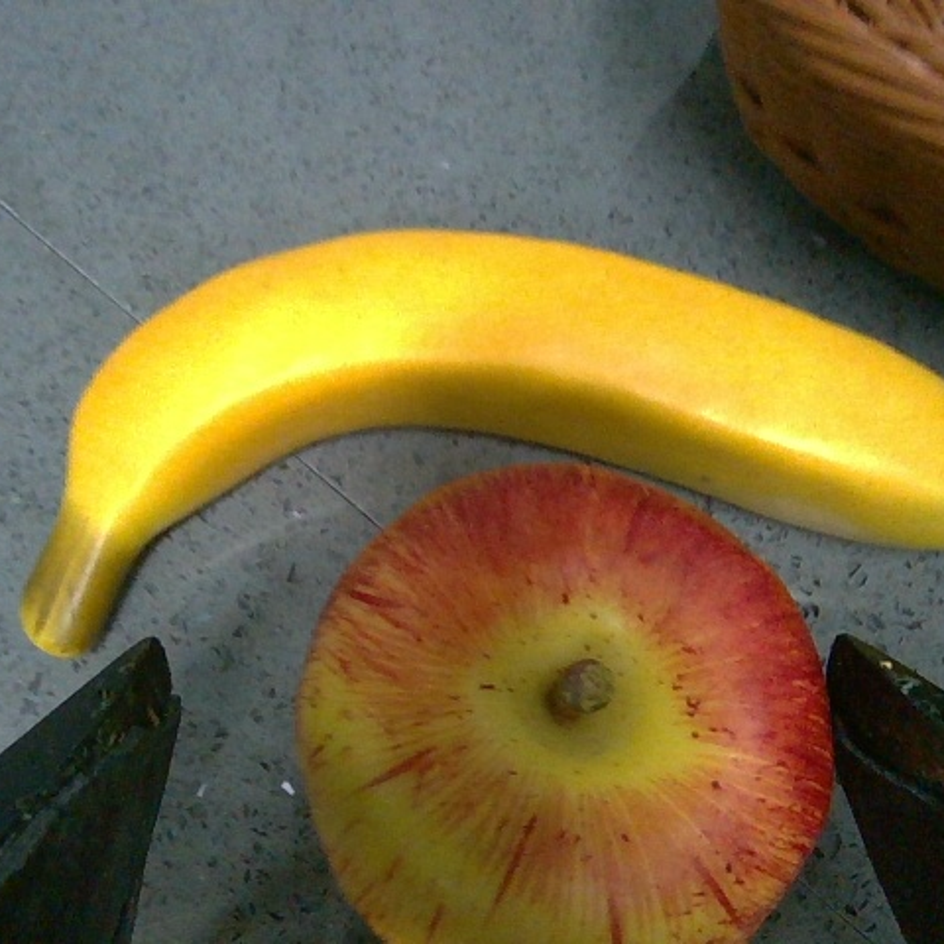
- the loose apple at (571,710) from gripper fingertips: 16 millimeters
